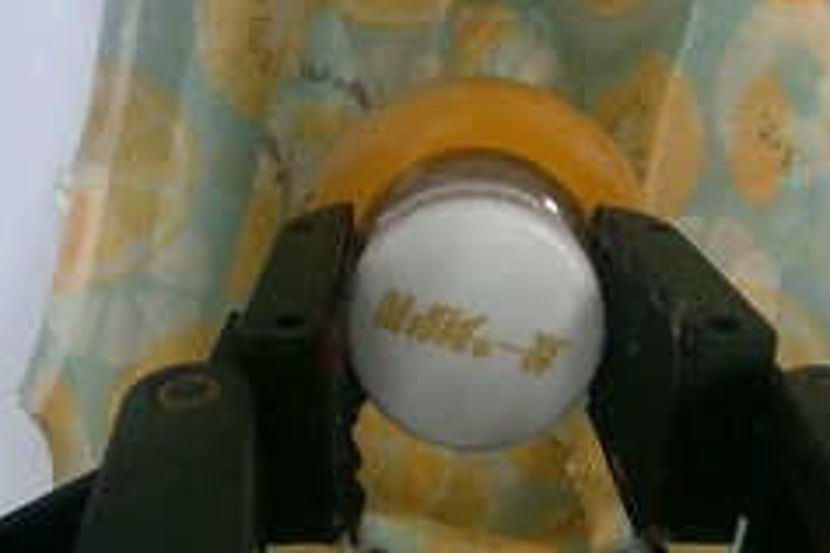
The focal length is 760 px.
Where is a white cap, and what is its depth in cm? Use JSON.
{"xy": [478, 302], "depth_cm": 8.9}
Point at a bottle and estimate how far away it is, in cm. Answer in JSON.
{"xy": [478, 169], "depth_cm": 10.3}
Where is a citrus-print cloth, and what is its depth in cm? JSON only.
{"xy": [821, 5], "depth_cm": 17.2}
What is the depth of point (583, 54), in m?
0.194
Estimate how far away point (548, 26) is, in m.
0.228
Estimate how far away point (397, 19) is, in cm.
22.8
